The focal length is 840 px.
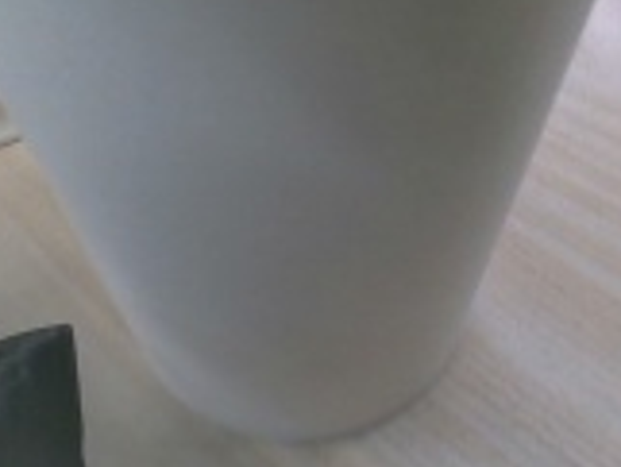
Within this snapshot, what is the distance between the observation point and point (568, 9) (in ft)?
0.252

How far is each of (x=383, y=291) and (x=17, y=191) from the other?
0.091 m

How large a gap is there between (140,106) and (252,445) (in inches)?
2.71

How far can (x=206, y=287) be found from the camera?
95 millimetres

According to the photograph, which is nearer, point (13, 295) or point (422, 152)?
point (422, 152)

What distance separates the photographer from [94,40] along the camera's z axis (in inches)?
2.61

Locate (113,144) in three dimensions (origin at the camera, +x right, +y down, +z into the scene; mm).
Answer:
(-18, -8, 77)

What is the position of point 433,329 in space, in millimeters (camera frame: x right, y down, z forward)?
(17, 13, 114)

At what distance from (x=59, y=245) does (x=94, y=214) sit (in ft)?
0.209

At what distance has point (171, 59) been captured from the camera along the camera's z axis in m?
0.066

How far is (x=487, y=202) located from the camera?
9.6cm

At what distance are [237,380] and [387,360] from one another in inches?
0.81

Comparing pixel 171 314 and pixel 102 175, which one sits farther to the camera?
pixel 171 314

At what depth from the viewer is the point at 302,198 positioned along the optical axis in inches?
3.16

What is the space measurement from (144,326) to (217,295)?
20mm

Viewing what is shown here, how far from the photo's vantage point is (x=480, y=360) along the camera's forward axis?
13.4cm

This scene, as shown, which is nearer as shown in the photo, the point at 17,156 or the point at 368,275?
the point at 368,275

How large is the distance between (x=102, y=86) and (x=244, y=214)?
1.9cm

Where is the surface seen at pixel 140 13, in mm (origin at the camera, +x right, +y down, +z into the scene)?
(-12, -16, 63)

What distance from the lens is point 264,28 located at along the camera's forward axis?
0.063 meters

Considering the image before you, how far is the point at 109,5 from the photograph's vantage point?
0.063 metres

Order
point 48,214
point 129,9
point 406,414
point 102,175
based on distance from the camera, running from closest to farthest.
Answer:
point 129,9 < point 102,175 < point 406,414 < point 48,214

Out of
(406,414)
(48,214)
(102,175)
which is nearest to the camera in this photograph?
(102,175)
